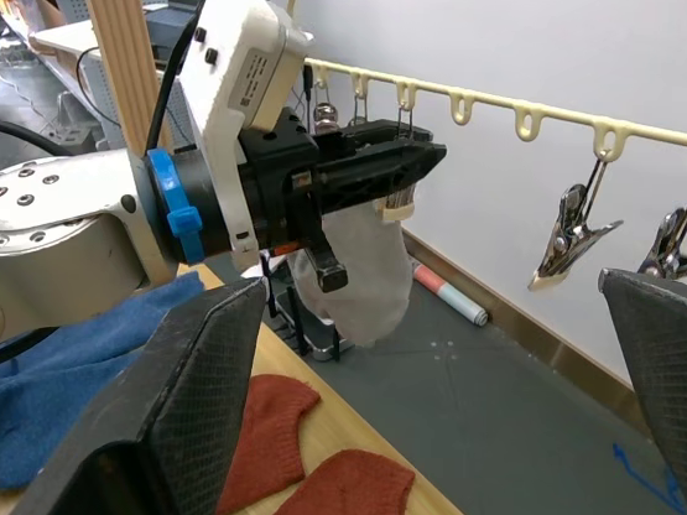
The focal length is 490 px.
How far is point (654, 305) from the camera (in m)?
0.087
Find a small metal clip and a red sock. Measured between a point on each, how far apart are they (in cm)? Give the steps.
Small metal clip: pixel (572, 239), depth ≈ 20.1 cm
Red sock: pixel (266, 459), depth ≈ 32.9 cm
Offset in the image plane ≈ 22.2 cm
Depth offset = 32.9 − 20.1 = 12.8 cm
Total distance = √(offset in the image plane² + depth offset²) = √(22.2² + 12.8²) = 25.6 cm
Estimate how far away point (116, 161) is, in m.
0.197
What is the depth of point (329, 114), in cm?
25.8
